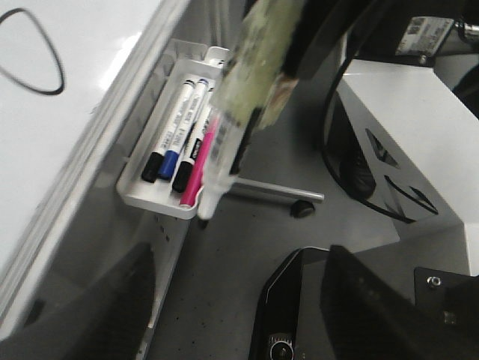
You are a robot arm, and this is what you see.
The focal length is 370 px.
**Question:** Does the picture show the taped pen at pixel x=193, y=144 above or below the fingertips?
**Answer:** Above.

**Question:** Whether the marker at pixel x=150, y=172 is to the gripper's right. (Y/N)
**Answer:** N.

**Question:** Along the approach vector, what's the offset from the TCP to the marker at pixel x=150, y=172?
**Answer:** 27.6 centimetres.

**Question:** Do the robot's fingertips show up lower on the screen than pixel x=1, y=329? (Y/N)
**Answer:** N.

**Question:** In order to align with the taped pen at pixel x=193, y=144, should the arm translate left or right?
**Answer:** Left.

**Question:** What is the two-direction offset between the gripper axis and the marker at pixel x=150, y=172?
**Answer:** 9.2 centimetres left, 7.5 centimetres down.

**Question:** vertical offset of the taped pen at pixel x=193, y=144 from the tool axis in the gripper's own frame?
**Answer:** 5.2 centimetres down.

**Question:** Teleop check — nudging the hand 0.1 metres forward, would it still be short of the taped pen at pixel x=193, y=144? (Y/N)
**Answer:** Y.

